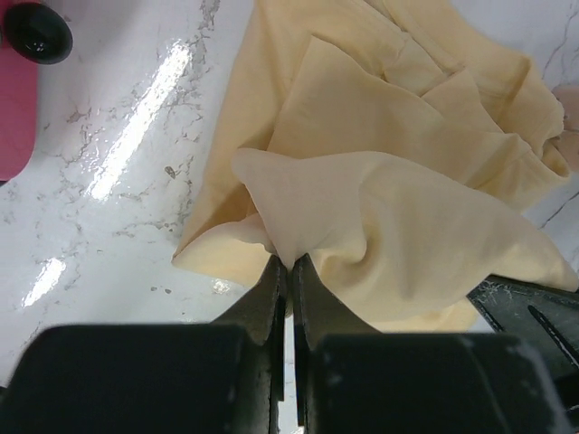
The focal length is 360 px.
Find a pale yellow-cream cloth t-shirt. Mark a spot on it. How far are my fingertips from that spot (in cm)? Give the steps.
Where the fingertips would meet: pixel (290, 262), depth ≈ 14.9 cm
Pale yellow-cream cloth t-shirt: pixel (376, 122), depth ≈ 25.6 cm
Forward = object depth − fingertip depth = 25.6 − 14.9 = 10.7 cm
Right of the fingertips ≈ 6.1 cm
Down from the fingertips ≈ -8.8 cm
Straight-line distance = √(forward² + right² + down²) = √(10.7² + 6.1² + (-8.8)²) = 15.1 cm
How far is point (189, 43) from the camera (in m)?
0.23
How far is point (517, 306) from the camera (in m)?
0.19
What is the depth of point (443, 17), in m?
0.24
